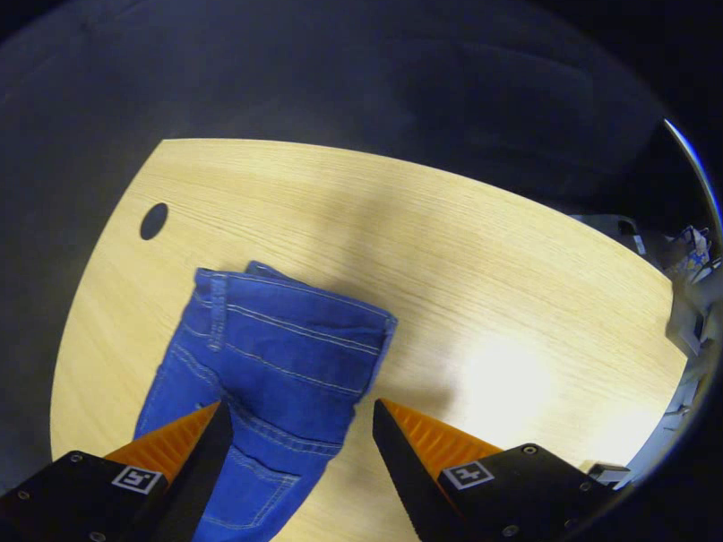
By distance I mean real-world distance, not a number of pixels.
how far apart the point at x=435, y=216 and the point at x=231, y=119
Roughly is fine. ~440 millimeters
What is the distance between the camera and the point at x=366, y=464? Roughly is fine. ~153 millimeters
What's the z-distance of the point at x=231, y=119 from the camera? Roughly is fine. ~418 millimeters
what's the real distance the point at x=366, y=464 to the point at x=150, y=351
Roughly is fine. ~235 millimeters
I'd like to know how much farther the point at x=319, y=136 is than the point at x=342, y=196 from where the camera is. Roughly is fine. ~310 millimeters
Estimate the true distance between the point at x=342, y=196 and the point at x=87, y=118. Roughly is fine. ~353 millimeters
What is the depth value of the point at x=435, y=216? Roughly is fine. ~210 millimeters
